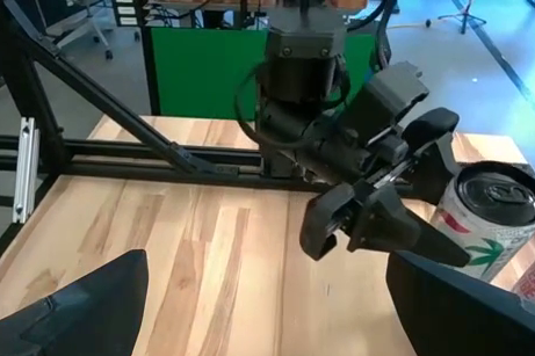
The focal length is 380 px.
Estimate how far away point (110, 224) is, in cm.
54.0
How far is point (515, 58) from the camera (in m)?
2.804
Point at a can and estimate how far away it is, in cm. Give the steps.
Pixel: (494, 203)
Opposite edges: (458, 244), (525, 173)
Size in the image = sqrt((525 - 458)**2 + (244 - 173)**2) = 98 px
True size ~ 6.3 cm
Depth = focal length * true size / size in the image = 380 * 6.3 / 98 = 24.4 cm
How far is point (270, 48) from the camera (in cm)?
29.0
